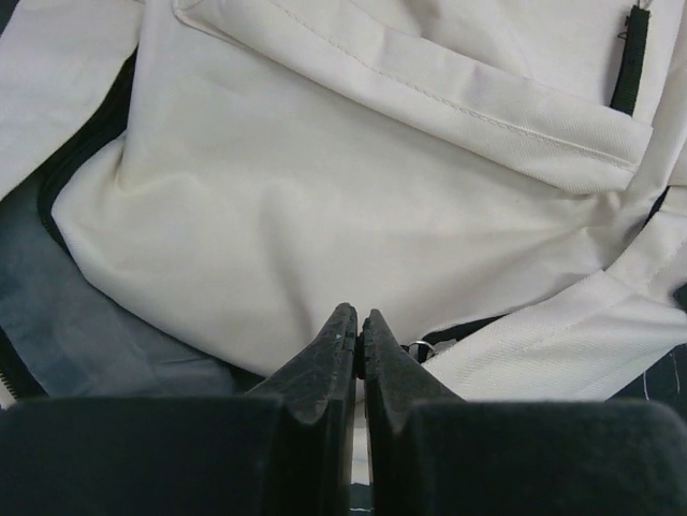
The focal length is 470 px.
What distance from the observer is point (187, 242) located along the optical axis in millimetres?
219

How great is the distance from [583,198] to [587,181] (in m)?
0.01

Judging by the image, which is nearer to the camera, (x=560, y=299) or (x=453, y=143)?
(x=560, y=299)

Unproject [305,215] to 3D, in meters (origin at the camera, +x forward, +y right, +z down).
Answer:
(0.219, -0.017, -0.020)

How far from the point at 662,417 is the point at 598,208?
0.690ft

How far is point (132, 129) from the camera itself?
219 mm

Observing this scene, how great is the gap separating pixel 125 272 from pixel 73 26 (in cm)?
11.8

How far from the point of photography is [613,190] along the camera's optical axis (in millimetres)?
205

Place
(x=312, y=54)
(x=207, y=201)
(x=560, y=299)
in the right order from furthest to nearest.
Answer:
1. (x=207, y=201)
2. (x=312, y=54)
3. (x=560, y=299)

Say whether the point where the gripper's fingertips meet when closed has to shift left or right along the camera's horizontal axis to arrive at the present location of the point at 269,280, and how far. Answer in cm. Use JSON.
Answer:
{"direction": "left", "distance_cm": 3.9}

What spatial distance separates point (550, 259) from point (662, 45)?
113mm

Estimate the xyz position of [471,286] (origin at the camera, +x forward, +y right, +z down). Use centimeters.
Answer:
(21.5, 6.0, 1.3)

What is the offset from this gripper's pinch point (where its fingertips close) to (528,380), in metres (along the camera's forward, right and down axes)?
(0.022, 0.065, 0.027)

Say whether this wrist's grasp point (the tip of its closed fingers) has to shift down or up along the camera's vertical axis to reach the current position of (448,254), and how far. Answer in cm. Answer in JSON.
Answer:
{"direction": "up", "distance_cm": 2.1}

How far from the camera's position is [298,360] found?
0.10 metres

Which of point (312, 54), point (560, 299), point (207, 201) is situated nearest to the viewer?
point (560, 299)

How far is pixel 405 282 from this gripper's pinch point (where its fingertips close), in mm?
75

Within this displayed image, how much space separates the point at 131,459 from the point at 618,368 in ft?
0.65

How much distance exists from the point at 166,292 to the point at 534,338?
161 millimetres

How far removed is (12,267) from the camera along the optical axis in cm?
20.3

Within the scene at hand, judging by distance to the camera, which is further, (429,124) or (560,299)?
(429,124)

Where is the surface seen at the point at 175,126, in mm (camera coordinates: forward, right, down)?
(221, -78, -61)

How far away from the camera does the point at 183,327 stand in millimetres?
223

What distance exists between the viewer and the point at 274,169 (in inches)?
8.77

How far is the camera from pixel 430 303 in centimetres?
21.7

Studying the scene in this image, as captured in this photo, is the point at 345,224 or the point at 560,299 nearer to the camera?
the point at 560,299

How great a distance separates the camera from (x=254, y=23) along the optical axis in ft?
0.67
